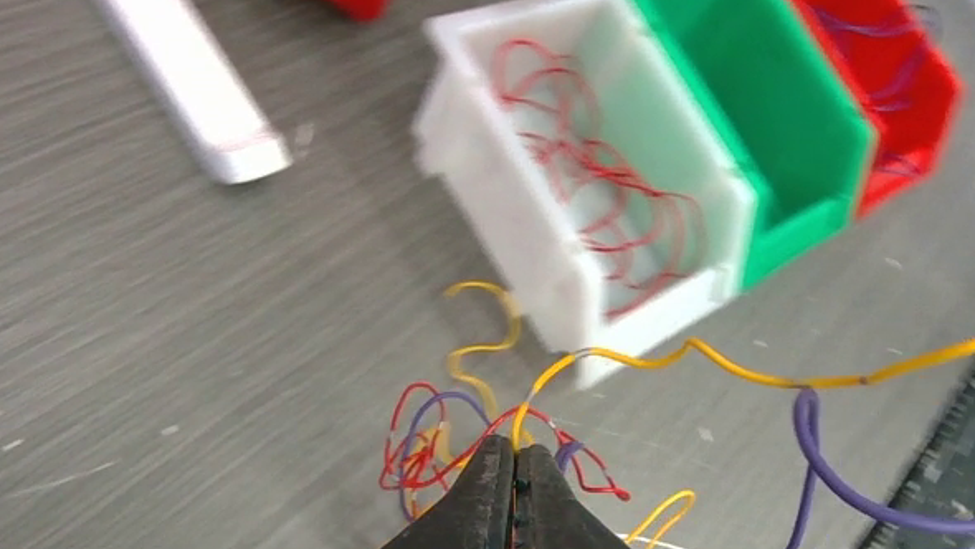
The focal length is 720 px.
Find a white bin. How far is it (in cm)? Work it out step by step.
Position in the image: (582, 22)
Edge pixels: (477, 8), (682, 328)
Span in pixels = √((682 - 477)² + (328 - 8)²) = 380 px
Actual span ≈ 18.9 cm
Depth = focal length × actual span / span in pixels = 720 × 18.9 / 380 = 35.8 cm
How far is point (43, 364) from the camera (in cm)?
28.9
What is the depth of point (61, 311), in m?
0.297
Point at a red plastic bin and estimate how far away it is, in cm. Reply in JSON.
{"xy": [865, 55], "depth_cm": 51.8}
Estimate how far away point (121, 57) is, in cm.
33.9
